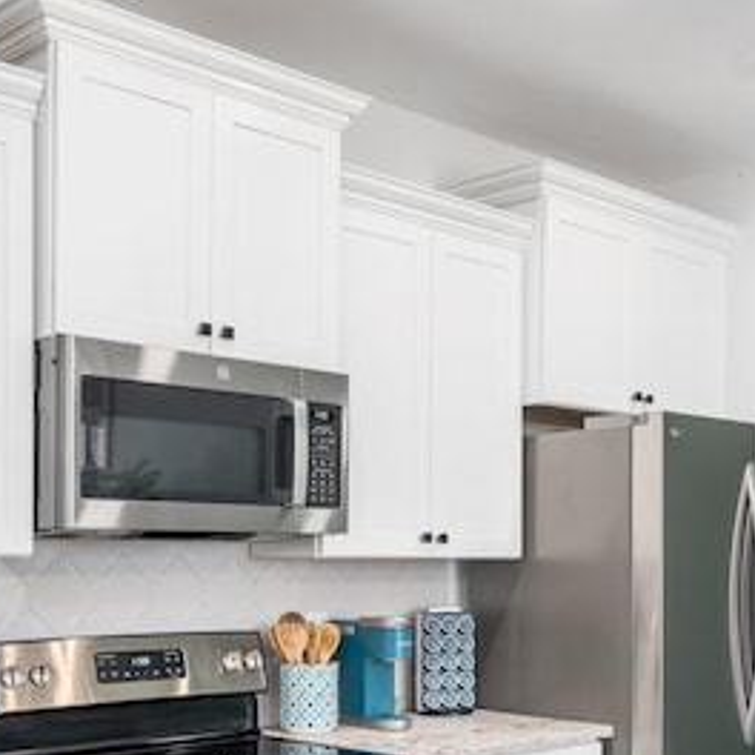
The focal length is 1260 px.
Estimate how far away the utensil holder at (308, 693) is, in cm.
322.1
